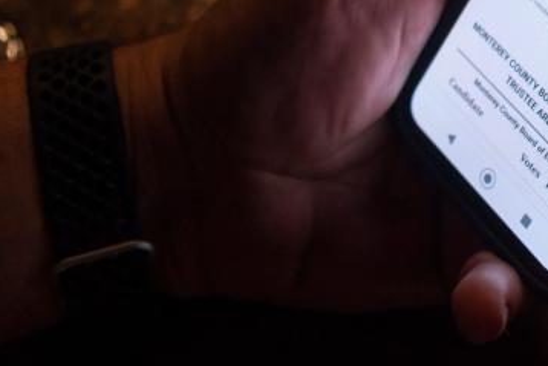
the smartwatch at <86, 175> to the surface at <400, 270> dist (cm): 8.3
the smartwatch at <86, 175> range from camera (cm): 45.5
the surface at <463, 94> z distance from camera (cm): 45.4
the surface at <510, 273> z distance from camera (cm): 42.9
